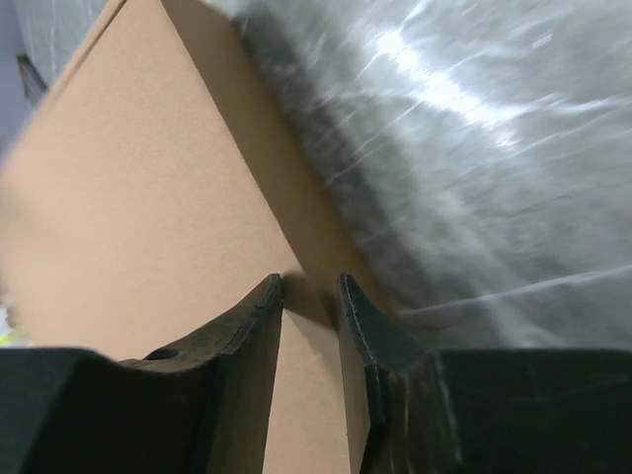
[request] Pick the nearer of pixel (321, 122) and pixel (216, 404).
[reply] Pixel (216, 404)
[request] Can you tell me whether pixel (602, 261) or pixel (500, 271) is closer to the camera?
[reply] Pixel (602, 261)
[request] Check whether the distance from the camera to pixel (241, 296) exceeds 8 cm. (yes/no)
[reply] Yes
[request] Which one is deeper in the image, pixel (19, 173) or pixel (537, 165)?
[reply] Pixel (19, 173)
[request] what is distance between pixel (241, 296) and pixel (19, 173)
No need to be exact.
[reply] 15 cm
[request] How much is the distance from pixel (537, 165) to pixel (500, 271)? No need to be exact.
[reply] 4 cm
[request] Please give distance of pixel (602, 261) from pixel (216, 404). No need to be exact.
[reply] 12 cm
